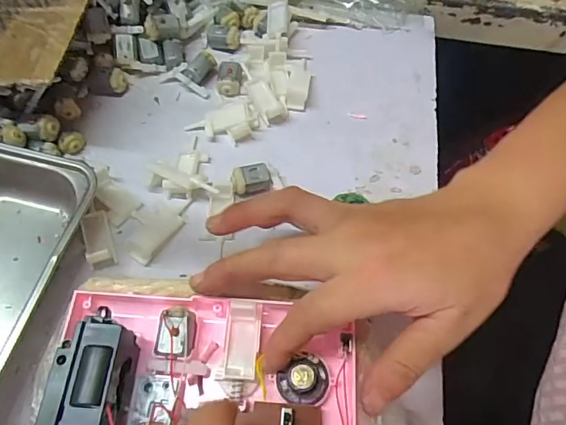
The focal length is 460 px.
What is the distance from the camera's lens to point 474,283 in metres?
0.220

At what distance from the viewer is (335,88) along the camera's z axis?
15.67 inches

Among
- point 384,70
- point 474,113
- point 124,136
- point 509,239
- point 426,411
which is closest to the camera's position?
point 509,239

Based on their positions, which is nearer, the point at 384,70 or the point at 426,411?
the point at 426,411

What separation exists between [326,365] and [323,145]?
0.179 metres

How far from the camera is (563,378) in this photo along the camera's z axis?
0.778 feet

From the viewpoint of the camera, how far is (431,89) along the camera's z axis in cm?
39.7

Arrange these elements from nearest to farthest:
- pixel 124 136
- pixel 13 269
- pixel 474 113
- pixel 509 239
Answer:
1. pixel 509 239
2. pixel 13 269
3. pixel 124 136
4. pixel 474 113

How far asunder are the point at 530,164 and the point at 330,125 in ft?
0.543

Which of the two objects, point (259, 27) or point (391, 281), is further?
point (259, 27)

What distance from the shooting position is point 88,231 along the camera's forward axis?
1.055ft

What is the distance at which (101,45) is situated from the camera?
1.246 ft

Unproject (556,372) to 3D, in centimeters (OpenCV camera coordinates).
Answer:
(14.5, 8.4, 24.2)

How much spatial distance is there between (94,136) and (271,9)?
19.2cm

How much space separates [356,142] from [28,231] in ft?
0.834

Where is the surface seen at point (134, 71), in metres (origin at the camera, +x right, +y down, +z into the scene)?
(-0.127, -0.121, 0.393)

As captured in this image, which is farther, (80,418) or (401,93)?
(401,93)

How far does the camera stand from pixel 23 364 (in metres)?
0.285

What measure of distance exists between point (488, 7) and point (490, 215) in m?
0.302

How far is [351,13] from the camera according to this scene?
43.4cm

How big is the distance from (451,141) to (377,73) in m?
0.549

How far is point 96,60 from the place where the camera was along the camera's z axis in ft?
1.250

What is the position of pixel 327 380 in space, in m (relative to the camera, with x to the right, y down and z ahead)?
(0.024, 0.091, 0.250)
